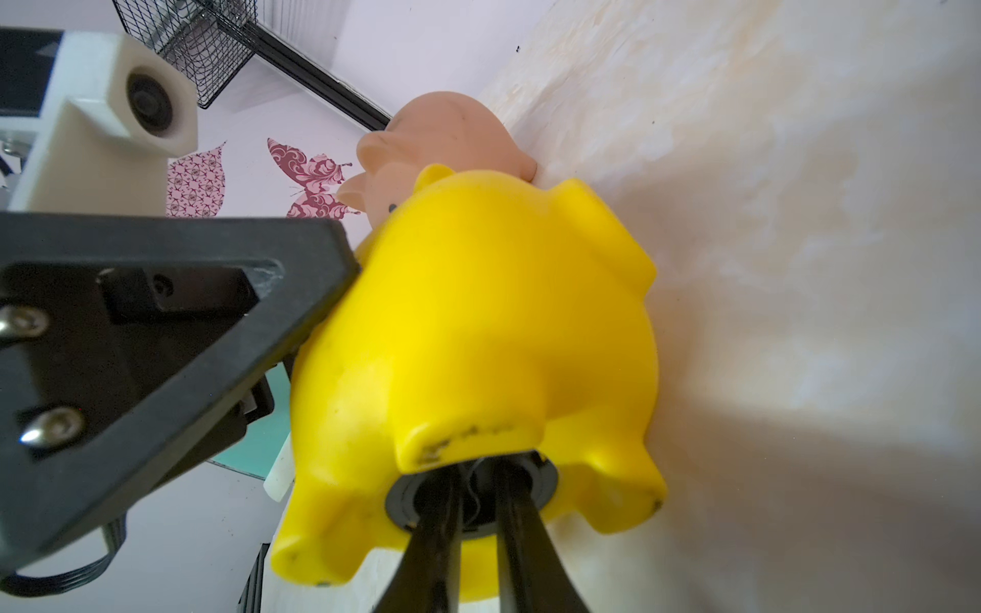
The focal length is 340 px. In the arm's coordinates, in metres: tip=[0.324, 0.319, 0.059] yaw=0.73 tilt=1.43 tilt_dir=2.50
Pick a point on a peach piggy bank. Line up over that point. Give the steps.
Peach piggy bank: at (444, 128)
Spot straight below the gripper: (480, 491)
Error right in the image ≈ 0.016 m, after correcting for the viewing angle (in raw pixels, the point is left of the landing spot)
Error up in the image ≈ 0.184 m
Image right, in the arm's axes = (cos(yaw), sin(yaw)) = (cos(0.73), sin(0.73)) = (0.745, 0.667)
Image up, in the arm's axes = (-sin(yaw), cos(yaw)) = (-0.667, 0.745)
Move = error right × image right + error up × image up = 0.016 × (0.745, 0.667) + 0.184 × (-0.667, 0.745) = (-0.111, 0.148) m
New position = tip + move = (0.324, 0.319) + (-0.111, 0.148) = (0.213, 0.467) m
Distance to move = √((-0.111)² + 0.148²) = 0.185 m
Already lined up (within 0.02 m)? 0.185 ≥ 0.02, so no
